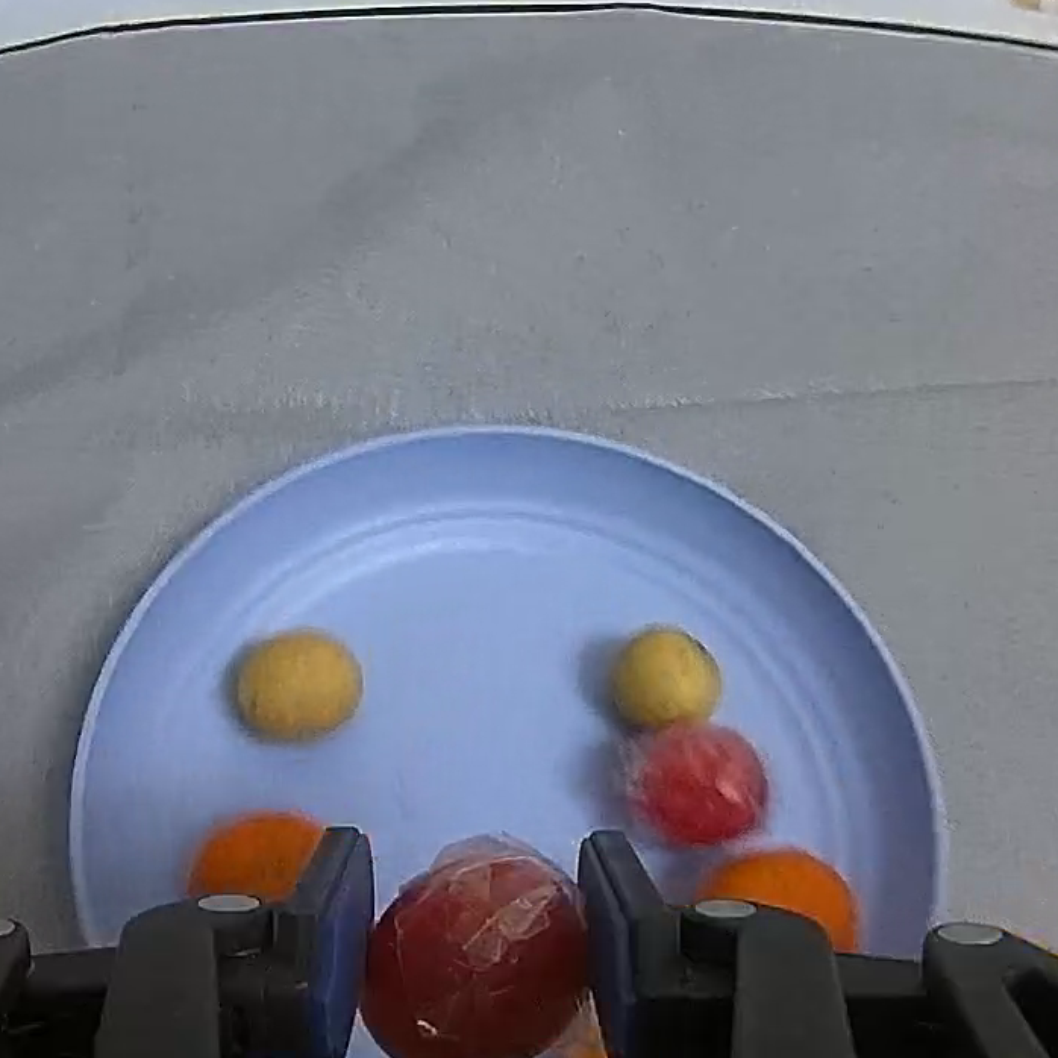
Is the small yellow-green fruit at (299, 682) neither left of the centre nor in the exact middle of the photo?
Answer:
no
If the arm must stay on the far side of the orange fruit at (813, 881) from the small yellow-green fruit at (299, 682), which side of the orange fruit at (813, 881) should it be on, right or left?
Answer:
right
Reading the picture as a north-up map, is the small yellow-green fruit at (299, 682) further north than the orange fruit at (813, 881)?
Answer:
yes
